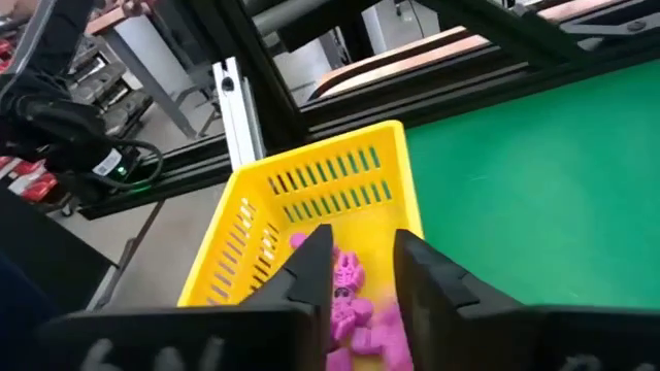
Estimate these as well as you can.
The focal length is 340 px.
how far away is point (567, 122) from point (158, 15)
Report lengths in mm. Return JSON.
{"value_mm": 2419}
What's the depth of the slotted yellow basket @ (308, 186) in this frame (mm)? Return JSON.
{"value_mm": 208}
please estimate depth for point (149, 232)
Report lengths in mm. Return JSON.
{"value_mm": 1762}
Range to point (74, 307) (mm)? Return JSON.
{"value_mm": 1391}
How far is point (399, 64) from where the picture was taken (mm)? Return JSON.
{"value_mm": 333}
